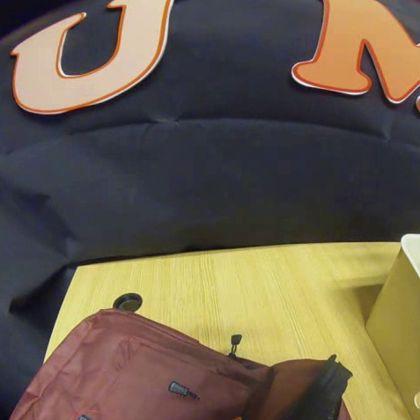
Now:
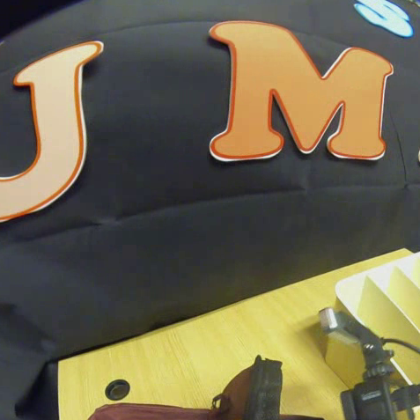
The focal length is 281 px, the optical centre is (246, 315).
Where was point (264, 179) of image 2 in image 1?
[344, 115]
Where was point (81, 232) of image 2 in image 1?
[136, 128]
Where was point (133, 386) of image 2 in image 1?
[146, 302]
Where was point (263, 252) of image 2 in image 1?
[327, 194]
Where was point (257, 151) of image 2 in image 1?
[342, 86]
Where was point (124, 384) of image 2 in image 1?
[137, 299]
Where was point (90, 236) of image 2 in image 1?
[144, 134]
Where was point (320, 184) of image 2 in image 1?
[402, 139]
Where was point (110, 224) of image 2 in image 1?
[169, 125]
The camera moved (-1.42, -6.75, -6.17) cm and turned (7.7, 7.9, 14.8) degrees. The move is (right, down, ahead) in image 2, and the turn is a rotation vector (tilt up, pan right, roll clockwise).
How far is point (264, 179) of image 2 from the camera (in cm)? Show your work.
Same point in image 1: (344, 115)
Lens distortion: too large to triangulate
Estimated depth ≈ 44.6 cm
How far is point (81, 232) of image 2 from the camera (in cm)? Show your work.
Same point in image 1: (136, 128)
Lens distortion: too large to triangulate
Estimated depth ≈ 38.0 cm
